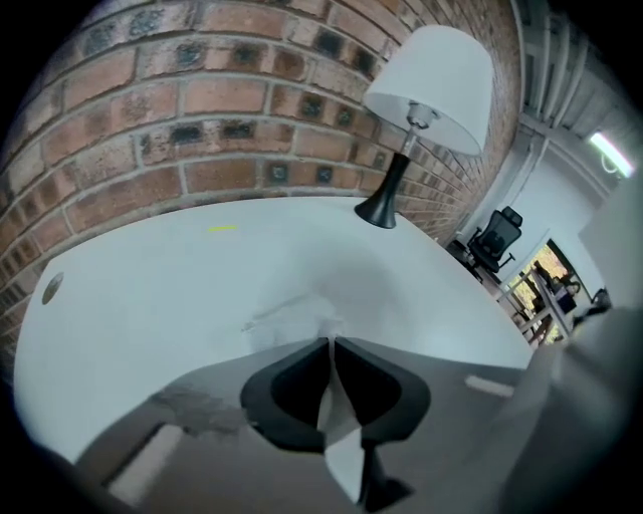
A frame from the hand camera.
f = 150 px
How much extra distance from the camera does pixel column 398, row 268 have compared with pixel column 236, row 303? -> around 3.5 inches
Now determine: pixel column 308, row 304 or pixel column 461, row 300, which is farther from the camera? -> pixel column 461, row 300
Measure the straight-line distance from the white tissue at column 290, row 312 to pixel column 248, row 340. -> around 1.7 inches
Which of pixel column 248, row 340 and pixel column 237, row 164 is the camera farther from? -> pixel column 237, row 164
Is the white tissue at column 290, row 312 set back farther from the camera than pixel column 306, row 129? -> no
